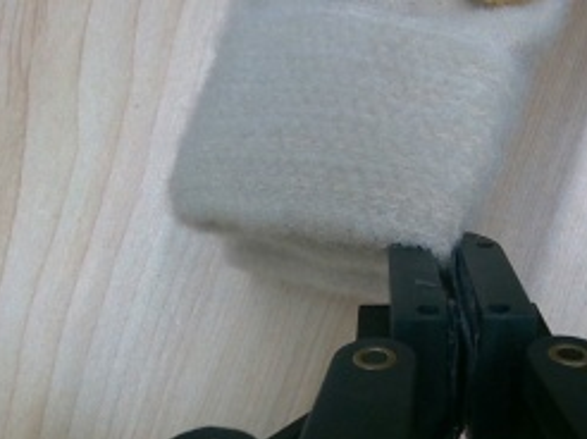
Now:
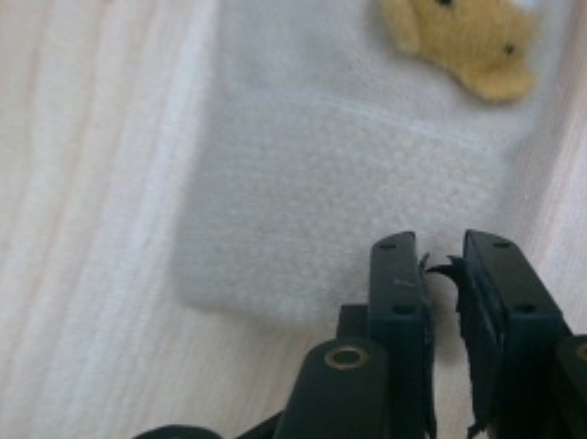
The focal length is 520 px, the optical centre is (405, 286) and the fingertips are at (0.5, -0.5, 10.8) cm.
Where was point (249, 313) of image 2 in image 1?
[275, 274]
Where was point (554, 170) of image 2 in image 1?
[563, 139]
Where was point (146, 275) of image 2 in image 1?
[181, 242]
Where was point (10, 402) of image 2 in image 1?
[63, 356]
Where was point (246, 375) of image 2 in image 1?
[273, 333]
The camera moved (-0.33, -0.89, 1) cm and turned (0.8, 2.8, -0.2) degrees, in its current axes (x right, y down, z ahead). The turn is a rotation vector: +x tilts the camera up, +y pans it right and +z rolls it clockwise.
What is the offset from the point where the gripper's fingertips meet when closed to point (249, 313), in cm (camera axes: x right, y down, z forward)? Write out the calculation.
Match in image 1: (275, 274)
Lens distortion: small
Without the rotation = (275, 274) rotated by (-0.8, -2.8, 0.2) degrees = (248, 281)
Shift in y = 281 − 313 = -32 px
Pixels from centre = 281 − 286 = -5 px
Depth = (focal length × move down − pixels from centre × move ahead) / shift = (520 × (-0.89) − (-5) × 1) / (-32) = (-462.8 − (-5)) / (-32) = -457.8 / (-32) = 14.3 cm
Right of the camera = (x − centre x) × depth / focal length = (249 − 405) × 14.3 / 520 = -4.3 cm
Down from the camera = (y − centre y) × depth / focal length = (313 − 286) × 14.3 / 520 = 0.7 cm
Offset = (right, down, depth) − fingertips = (-4.3, 0.7, 14.3) − (0.5, -0.5, 10.8) = (-4.8, 1.2, 3.5) cm
If I closed now, would that point be between the fingertips? no
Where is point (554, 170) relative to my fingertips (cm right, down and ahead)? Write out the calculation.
Match in image 1: (563, 139)
Lens distortion: small
Without the rotation = (563, 139) rotated by (-0.8, -2.8, 0.2) degrees = (536, 149)
Shift in y = 149 − 170 = -21 px
Pixels from centre = 149 − 286 = -137 px
Depth = (focal length × move down − pixels from centre × move ahead) / shift = (520 × (-0.89) − (-137) × 1) / (-21) = (-462.8 − (-137)) / (-21) = -325.8 / (-21) = 15.5 cm
Right of the camera = (x − centre x) × depth / focal length = (554 − 405) × 15.5 / 520 = 4.4 cm
Down from the camera = (y − centre y) × depth / focal length = (170 − 286) × 15.5 / 520 = -3.5 cm
Offset = (right, down, depth) − fingertips = (4.4, -3.5, 15.5) − (0.5, -0.5, 10.8) = (3.9, -3.0, 4.7) cm
If I closed now, would that point be between the fingertips? no
